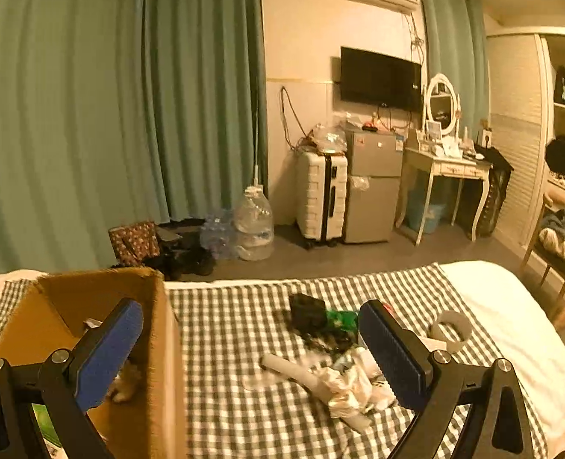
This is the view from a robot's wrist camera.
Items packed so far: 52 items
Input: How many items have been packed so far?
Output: 52 items
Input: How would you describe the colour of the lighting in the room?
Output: Warm and yellowish
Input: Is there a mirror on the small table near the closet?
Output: Yes, an oval one
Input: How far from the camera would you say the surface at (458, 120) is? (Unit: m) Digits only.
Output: 1.772
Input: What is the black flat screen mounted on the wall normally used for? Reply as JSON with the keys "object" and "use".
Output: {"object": "television", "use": "watching programmes and videos"}
